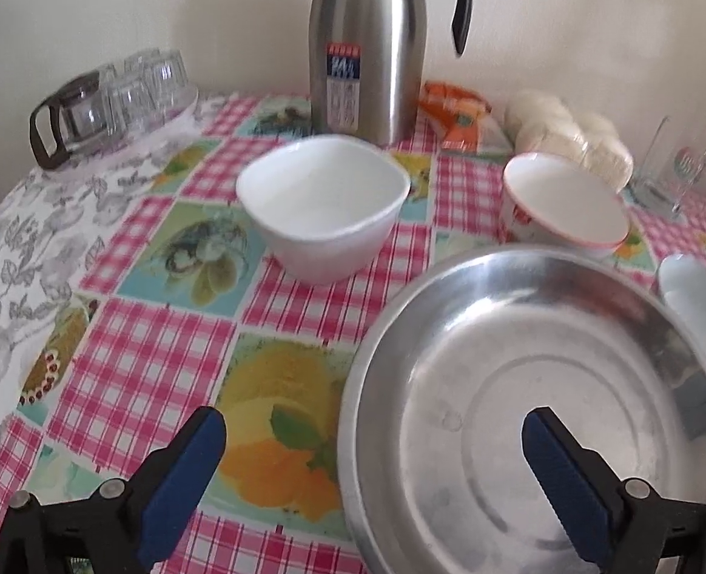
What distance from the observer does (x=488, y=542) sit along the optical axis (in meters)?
0.14

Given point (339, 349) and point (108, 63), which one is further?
point (108, 63)

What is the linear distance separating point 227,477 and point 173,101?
1.655ft

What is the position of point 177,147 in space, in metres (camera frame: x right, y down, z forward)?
(-0.223, -0.178, 0.411)

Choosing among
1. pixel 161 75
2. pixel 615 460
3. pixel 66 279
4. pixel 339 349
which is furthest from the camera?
pixel 161 75

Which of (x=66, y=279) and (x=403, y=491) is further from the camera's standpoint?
(x=66, y=279)

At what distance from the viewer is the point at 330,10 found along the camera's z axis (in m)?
0.29

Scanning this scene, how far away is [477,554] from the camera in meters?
0.13

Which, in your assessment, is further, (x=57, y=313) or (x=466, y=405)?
(x=57, y=313)

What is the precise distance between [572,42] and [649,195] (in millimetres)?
239

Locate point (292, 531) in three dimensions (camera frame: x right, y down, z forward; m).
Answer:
(-0.034, 0.128, 0.164)

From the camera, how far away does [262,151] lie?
391 millimetres

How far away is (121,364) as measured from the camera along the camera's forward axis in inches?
8.82

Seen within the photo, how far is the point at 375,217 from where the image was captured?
0.23 meters

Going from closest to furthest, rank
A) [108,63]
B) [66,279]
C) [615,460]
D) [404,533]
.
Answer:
[404,533] → [615,460] → [66,279] → [108,63]

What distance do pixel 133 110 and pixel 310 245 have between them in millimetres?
382

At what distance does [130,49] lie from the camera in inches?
19.06

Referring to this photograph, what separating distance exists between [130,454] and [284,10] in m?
0.56

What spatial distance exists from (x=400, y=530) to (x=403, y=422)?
2.20 inches

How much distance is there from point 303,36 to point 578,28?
1.290 feet

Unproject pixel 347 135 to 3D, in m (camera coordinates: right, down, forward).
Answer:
(-0.007, -0.170, 0.392)

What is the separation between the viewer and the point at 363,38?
1.006 ft

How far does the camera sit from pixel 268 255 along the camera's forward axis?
0.953 ft
